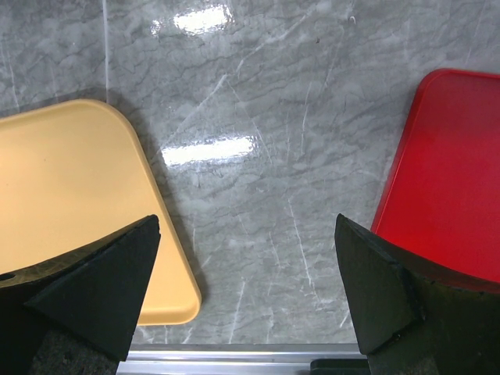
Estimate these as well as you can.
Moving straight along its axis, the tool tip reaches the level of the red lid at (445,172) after 60 mm.
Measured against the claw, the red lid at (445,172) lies right.
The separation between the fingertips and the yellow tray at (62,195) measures 199 mm.
